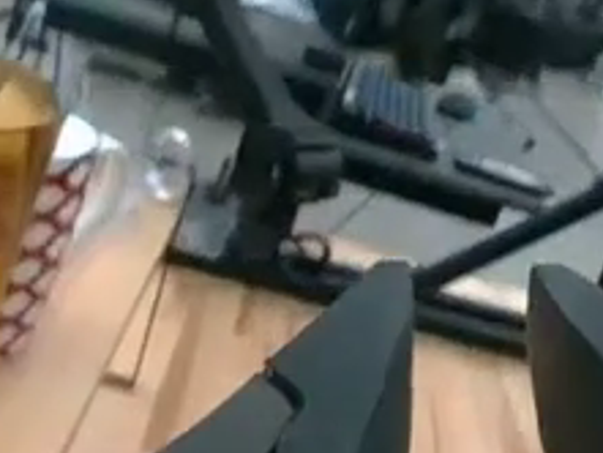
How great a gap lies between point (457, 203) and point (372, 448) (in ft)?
3.633

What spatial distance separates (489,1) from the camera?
63.0 centimetres

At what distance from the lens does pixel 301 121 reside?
0.871m

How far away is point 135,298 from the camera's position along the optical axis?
0.522m

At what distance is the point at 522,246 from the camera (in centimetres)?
92.2

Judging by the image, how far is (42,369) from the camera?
439mm

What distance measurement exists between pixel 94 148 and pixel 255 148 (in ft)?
1.541

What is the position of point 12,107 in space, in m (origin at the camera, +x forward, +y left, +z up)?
(0.288, 0.091, 0.038)

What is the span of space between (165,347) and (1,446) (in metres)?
0.360

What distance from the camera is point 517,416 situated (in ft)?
2.596

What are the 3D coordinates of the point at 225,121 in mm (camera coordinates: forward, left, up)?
(1024, 86, 122)

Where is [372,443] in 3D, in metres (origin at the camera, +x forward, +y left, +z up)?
(0.065, -0.005, -0.015)

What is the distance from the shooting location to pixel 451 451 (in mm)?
722

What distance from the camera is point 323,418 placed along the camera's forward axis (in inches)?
2.67

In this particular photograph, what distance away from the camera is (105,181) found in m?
0.507
